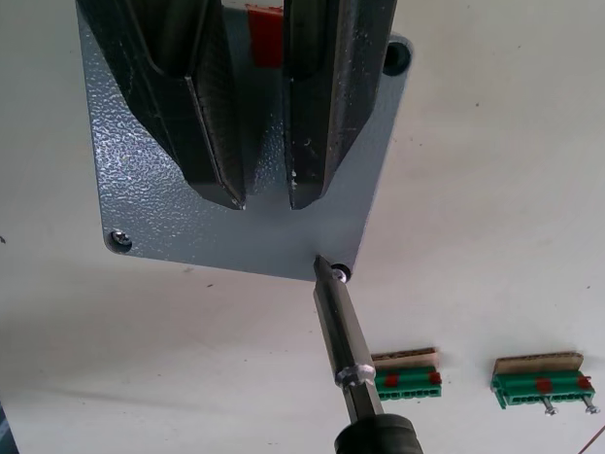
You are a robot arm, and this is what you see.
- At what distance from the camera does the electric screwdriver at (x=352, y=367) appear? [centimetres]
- 8.1 cm.
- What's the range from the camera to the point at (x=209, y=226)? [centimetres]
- About 11.0 cm from the camera.
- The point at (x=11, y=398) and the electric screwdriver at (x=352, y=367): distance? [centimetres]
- Somewhere around 28.3 cm.
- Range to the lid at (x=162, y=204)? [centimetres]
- It's about 10.7 cm away.
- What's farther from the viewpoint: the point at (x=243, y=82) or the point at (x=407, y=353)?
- The point at (x=407, y=353), I'd say.
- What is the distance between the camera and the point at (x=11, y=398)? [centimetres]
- Somewhere near 25.3 cm.
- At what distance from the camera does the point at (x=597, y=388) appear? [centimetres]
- The depth is 22.7 cm.
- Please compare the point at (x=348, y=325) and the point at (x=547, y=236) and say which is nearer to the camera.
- I'd say the point at (x=348, y=325).
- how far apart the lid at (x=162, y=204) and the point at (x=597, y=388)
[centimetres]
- Estimated: 27.0 cm.
